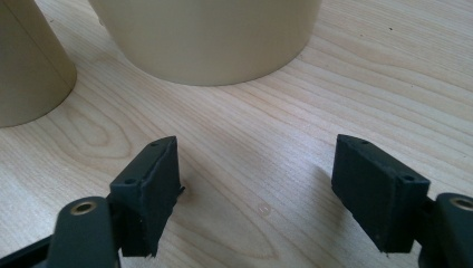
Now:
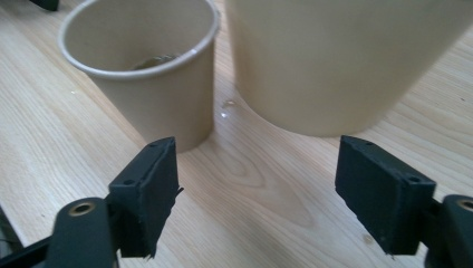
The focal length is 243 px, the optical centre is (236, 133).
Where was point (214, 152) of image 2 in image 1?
[68, 118]
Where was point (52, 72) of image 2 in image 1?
out of view
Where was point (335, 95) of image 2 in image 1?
[198, 12]
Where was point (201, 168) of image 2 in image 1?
[45, 141]
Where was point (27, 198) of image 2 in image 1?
out of view
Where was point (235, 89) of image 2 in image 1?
[112, 40]
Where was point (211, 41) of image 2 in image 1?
out of view
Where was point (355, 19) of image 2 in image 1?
out of view
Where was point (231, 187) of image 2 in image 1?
[84, 161]
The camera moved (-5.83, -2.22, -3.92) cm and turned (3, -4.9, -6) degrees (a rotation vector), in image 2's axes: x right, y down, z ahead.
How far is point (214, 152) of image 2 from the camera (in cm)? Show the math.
Match in image 1: (68, 118)
Lens distortion: small
With the camera's turn undone = (68, 118) rotated by (-3, 4.9, 6) degrees = (99, 116)
Shift in x = 99 - 214 = -115 px
Pixels from centre = 99 - 236 = -137 px
Depth = (focal length · move right - pixels from centre · move ahead) / shift = (243 · (-5.83) - (-137) · (-3.92)) / (-115) = (-1416.69 - 537.04) / (-115) = -1953.73 / (-115) = 17.0 cm
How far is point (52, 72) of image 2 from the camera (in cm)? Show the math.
Match in image 1: out of view, so can't triangulate
Depth ≈ 21.6 cm
